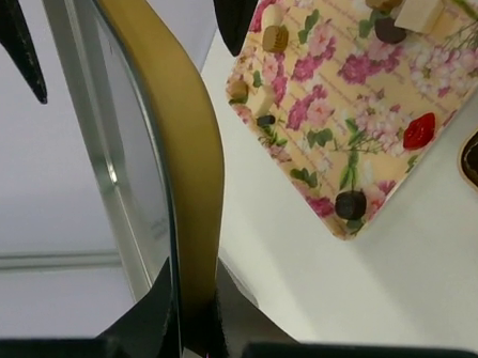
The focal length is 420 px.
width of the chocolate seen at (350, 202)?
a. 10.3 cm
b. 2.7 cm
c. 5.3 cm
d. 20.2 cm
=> b
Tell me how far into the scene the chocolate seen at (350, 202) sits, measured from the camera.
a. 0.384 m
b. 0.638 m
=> a
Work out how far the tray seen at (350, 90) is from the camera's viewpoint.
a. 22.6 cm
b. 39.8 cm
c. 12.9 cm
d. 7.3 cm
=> b
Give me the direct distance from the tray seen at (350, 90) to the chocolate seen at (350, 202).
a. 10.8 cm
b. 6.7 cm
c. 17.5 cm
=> a
